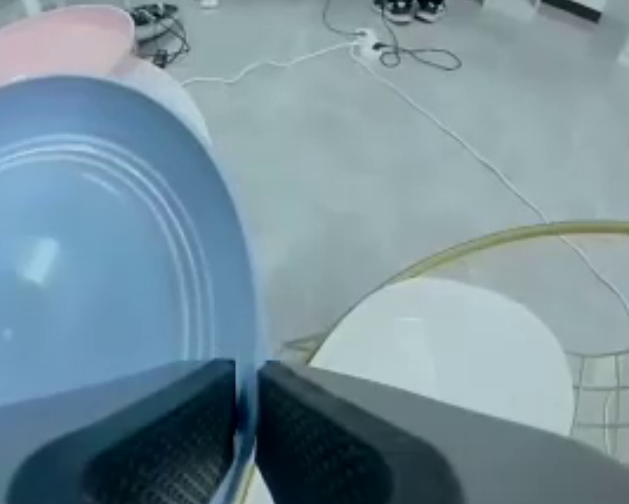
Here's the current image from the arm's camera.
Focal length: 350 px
Query: How far apart, point to point, are the spot at pixel <330, 196> and the spot at pixel <149, 137>?
a: 42.8 centimetres b: 91.7 centimetres
Result: b
Query: How far apart, point to point, are the spot at pixel <415, 189> and the spot at pixel <373, 133>?
a: 4.5 centimetres b: 26.2 centimetres c: 8.1 centimetres d: 14.5 centimetres
Result: b
Query: How far apart, point to point, are the spot at pixel <389, 67> and the spot at pixel <566, 50>?
a: 185.1 centimetres b: 285.9 centimetres c: 119.8 centimetres d: 441.6 centimetres
Result: c
